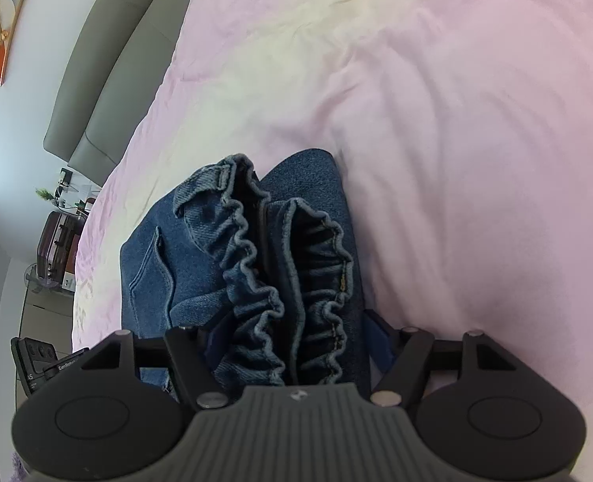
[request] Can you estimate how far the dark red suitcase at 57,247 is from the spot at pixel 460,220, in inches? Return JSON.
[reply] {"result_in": 92.5}
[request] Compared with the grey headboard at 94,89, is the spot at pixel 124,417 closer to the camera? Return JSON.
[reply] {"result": true}
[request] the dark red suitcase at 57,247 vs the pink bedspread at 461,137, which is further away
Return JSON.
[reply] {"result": "dark red suitcase"}
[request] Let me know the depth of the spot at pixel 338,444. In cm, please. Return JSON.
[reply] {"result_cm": 4.3}
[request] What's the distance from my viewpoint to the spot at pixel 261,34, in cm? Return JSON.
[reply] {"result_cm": 31.6}
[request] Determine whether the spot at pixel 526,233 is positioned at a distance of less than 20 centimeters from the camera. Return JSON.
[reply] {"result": true}
